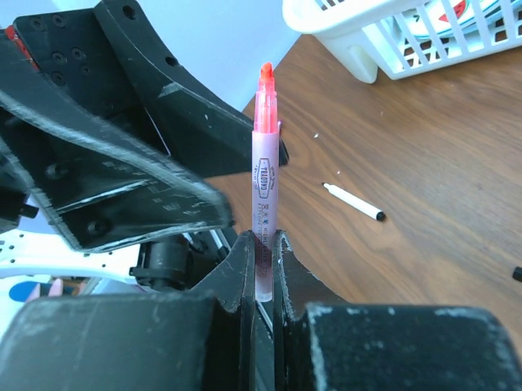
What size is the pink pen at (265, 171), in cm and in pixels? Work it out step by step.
Actual span ≈ 9.8 cm
Edges: (265, 63), (265, 300)
Span in the image = 300 - 63 = 237 px
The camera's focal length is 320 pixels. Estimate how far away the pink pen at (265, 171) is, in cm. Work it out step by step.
Distance = focal length × actual span / span in the image = 320 × 9.8 / 237 = 13.2 cm
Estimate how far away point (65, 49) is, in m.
0.149
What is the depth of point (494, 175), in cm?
33.8
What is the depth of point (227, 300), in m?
0.074
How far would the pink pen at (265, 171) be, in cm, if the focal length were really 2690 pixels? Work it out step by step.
Distance = focal length × actual span / span in the image = 2690 × 9.8 / 237 = 111.2 cm
